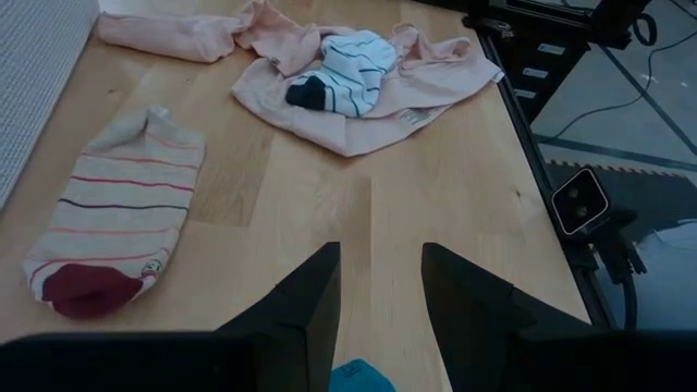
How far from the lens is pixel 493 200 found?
1.006 feet

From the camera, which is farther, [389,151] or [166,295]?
[389,151]

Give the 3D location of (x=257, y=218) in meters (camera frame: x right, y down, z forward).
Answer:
(-0.066, 0.013, 0.248)

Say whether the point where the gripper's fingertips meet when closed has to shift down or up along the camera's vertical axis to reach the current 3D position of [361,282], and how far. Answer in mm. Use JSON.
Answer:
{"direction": "down", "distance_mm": 36}

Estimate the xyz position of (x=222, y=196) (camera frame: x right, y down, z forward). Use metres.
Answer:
(-0.092, -0.002, 0.254)

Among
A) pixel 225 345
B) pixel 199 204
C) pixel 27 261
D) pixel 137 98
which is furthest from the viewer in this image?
pixel 137 98

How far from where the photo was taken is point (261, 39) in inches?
15.15

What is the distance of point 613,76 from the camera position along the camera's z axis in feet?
7.992

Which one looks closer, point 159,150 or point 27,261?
point 27,261

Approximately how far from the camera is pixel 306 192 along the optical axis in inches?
10.68

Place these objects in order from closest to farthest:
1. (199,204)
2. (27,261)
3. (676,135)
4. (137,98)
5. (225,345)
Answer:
1. (225,345)
2. (27,261)
3. (199,204)
4. (137,98)
5. (676,135)

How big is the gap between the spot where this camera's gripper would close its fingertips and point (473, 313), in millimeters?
40

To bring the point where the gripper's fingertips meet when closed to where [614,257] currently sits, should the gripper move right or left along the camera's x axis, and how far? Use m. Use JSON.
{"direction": "right", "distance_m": 0.182}

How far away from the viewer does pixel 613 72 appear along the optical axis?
2476 mm

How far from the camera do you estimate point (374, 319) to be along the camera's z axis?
0.219 meters

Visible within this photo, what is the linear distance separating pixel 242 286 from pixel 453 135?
9.80 inches

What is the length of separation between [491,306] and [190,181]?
23.8cm

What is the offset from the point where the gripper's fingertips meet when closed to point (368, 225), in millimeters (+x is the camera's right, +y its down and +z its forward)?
(3, 1, 154)

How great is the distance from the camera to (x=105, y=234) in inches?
8.40

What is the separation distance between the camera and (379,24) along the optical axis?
0.479 meters

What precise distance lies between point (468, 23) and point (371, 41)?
0.242 meters

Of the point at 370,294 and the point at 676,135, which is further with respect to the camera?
the point at 676,135

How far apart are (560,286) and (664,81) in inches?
128.53

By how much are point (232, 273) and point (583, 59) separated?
307.0 cm

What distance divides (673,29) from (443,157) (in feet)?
12.617

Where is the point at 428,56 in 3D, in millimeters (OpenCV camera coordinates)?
(95, -176, 431)

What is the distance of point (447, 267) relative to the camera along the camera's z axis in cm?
8.7
